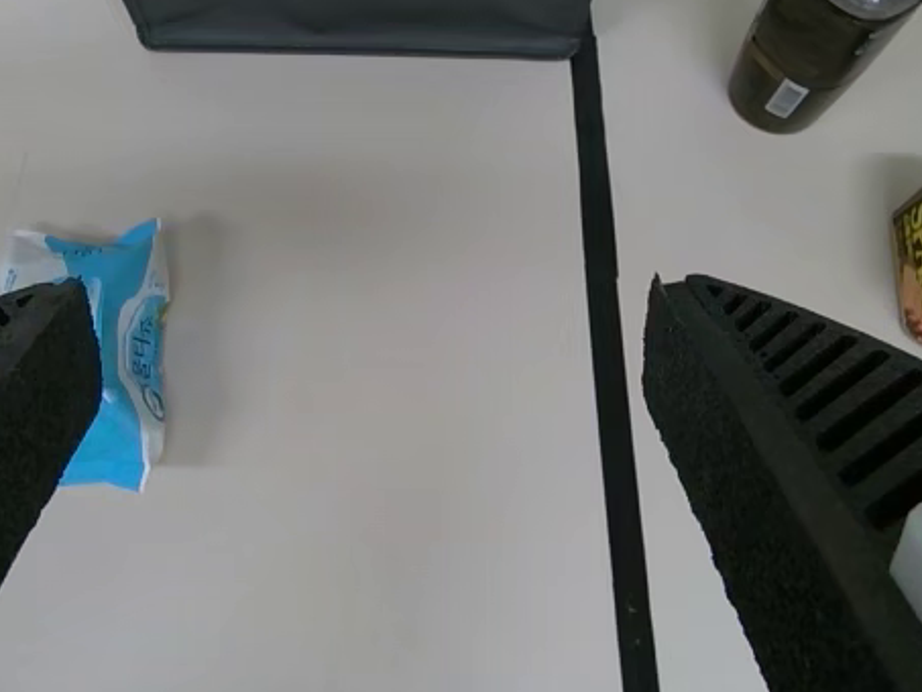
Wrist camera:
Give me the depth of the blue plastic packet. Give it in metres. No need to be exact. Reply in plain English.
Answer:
It's about 0.41 metres away.
